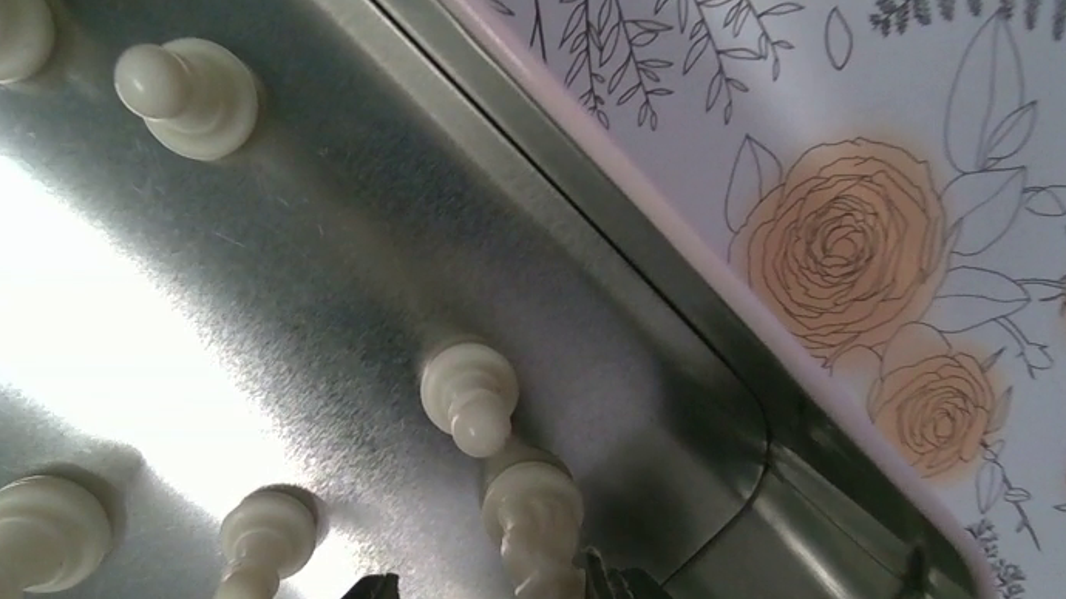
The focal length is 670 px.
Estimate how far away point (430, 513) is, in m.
0.12
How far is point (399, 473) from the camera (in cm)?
11.7
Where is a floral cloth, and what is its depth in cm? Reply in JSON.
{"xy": [890, 142], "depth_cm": 11.5}
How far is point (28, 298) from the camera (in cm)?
10.2
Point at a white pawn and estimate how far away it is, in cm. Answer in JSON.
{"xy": [186, 85], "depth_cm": 7.7}
